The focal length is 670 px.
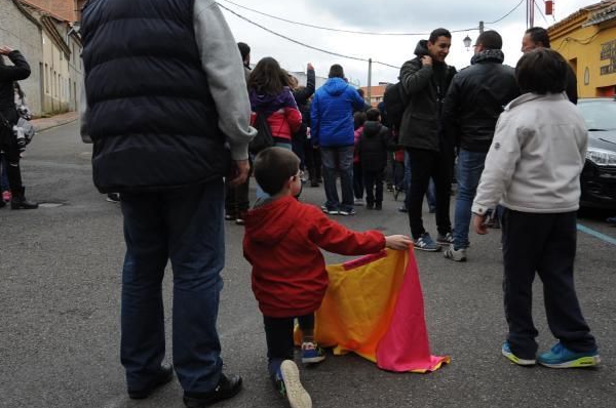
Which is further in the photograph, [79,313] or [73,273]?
[73,273]

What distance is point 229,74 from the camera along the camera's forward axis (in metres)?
2.63

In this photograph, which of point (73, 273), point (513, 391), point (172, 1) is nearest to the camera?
point (172, 1)

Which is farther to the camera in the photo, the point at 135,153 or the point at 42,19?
the point at 42,19

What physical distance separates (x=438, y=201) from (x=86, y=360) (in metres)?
3.67

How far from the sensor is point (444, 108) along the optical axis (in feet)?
18.6

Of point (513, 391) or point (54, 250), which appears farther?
point (54, 250)

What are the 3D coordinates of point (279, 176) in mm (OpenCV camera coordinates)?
(-128, -124, 2989)

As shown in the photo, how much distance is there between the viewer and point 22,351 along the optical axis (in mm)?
3397

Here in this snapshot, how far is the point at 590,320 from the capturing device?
13.4 ft

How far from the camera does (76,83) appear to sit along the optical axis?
51811mm

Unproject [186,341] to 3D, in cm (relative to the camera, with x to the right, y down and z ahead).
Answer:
(-50, 56, 274)

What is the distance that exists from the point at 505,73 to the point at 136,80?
3.71 metres

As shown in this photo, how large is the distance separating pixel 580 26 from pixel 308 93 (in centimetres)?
1770

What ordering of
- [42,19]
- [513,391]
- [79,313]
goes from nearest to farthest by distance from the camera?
[513,391], [79,313], [42,19]

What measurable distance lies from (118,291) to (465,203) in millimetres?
2889

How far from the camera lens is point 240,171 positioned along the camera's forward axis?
2855 mm

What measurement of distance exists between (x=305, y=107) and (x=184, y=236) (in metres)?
8.24

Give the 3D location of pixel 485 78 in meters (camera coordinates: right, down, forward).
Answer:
(1.44, -1.03, 5.45)

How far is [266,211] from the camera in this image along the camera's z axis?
299cm

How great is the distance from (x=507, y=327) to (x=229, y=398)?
1803 millimetres

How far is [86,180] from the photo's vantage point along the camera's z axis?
390 inches

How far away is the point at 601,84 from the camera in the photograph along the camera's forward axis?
21.3 metres
